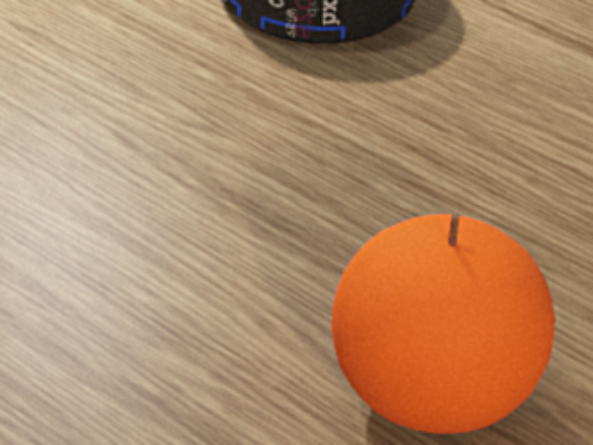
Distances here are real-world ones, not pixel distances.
Q: Let me check the distance from the point at (476, 240) to the point at (204, 433). Answer in a sentence.
A: distance from the point at (476, 240) to the point at (204, 433) is roughly 10.3 centimetres
Q: Depth-wise, which is further back, the point at (265, 193) or the point at (204, 433)? Answer in a sentence.
A: Of the point at (265, 193) and the point at (204, 433), the one with the larger depth is the point at (265, 193).
Q: Estimate the camera's range to the point at (422, 374). Tell me briefly.
A: The scene depth at the point at (422, 374) is 50.4 centimetres.
Q: How far into the scene is the point at (463, 367), counting from the camera? Answer in a sentence.
A: As far as I can tell, the point at (463, 367) is 50.3 centimetres from the camera.
